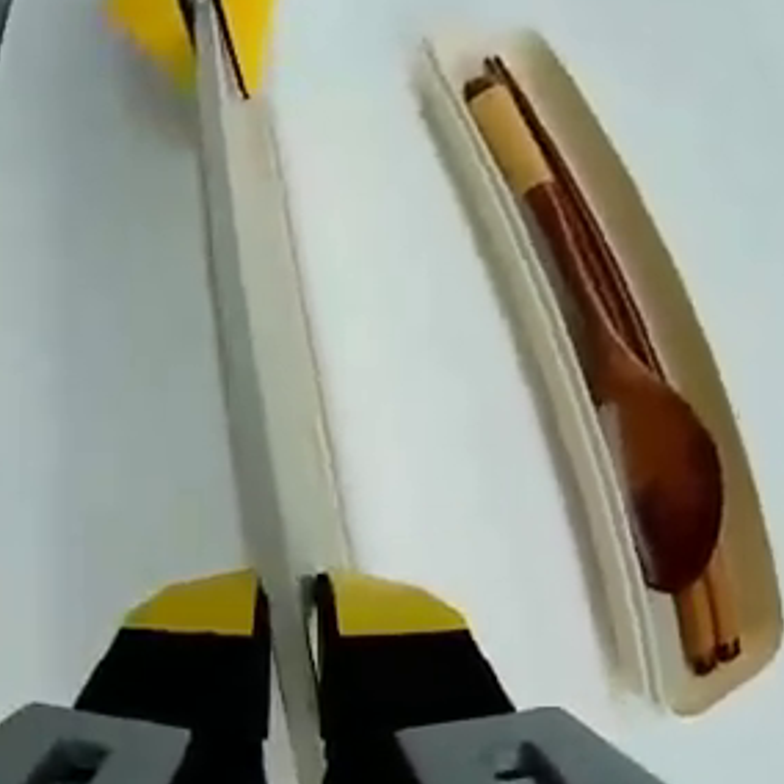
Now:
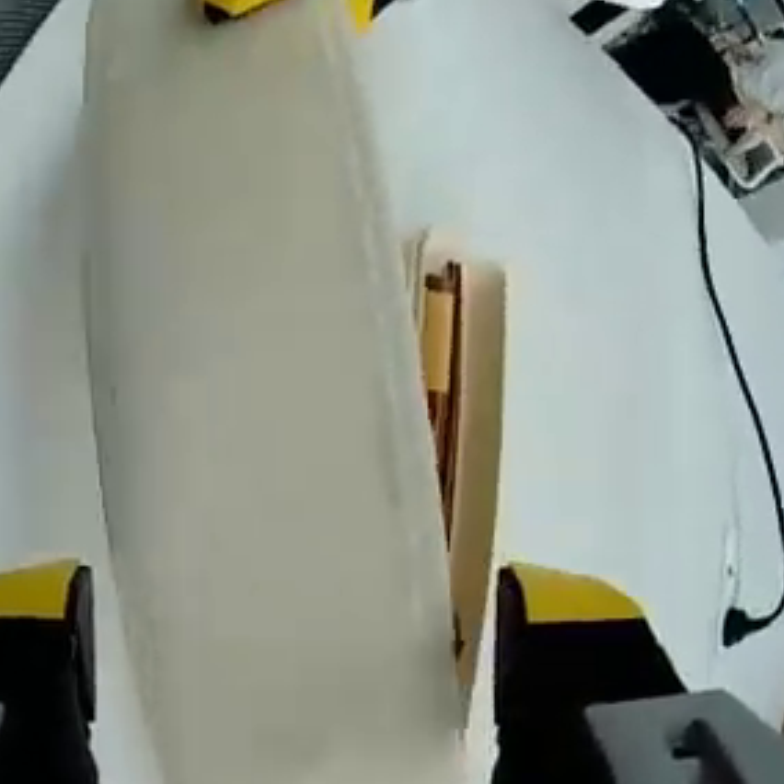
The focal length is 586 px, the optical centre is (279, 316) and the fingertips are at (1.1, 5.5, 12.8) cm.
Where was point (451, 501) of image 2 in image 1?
[626, 297]
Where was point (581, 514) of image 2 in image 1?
out of view
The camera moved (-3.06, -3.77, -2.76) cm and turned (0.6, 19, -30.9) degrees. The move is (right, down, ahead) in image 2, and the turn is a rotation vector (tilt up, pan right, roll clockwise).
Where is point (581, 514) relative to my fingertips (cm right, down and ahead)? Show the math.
Match in image 1: out of view, so can't triangulate
Estimated depth ~ 27.3 cm
Right of the camera ~ 16.3 cm
Down from the camera ~ 10.7 cm
Offset = (right, down, depth) - fingertips = (16.3, 10.7, 27.3) - (1.1, 5.5, 12.8) = (15.2, 5.2, 14.5) cm
Between the fingers? no
